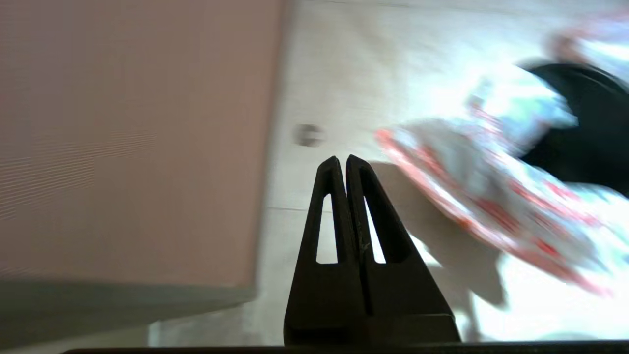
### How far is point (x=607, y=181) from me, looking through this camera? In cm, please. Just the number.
51.3

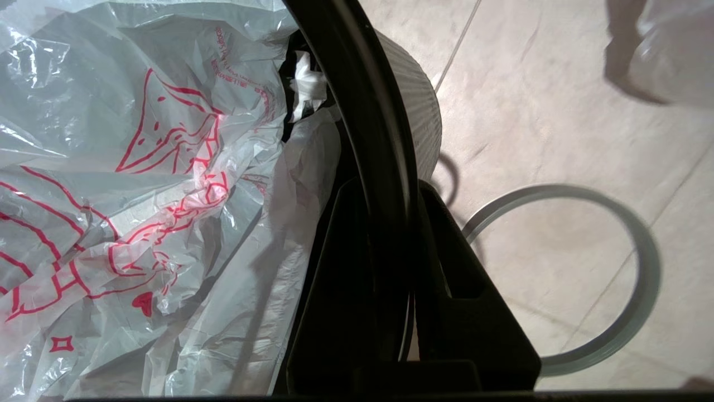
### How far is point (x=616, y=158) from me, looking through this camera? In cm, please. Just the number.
39.3

